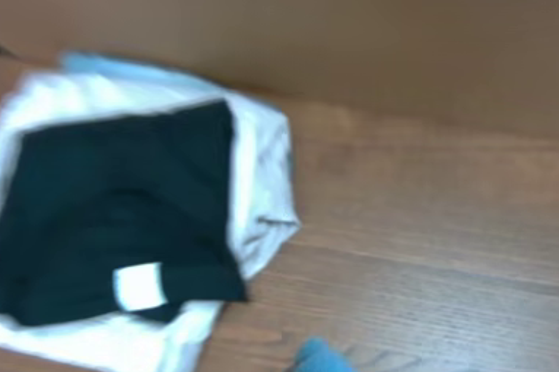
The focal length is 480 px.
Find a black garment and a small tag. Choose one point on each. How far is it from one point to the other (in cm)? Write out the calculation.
Black garment: at (116, 204), depth ≈ 36.0 cm
Small tag: at (139, 293), depth ≈ 34.8 cm
Gap across the image ≈ 7.1 cm
Depth gap = 36.0 − 34.8 = 1.2 cm
Total distance = √(gap across the image² + depth gap²) = √(7.1² + 1.2²) = 7.2 cm
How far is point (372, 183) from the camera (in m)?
0.490
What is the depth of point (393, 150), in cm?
50.0
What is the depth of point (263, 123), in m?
0.428
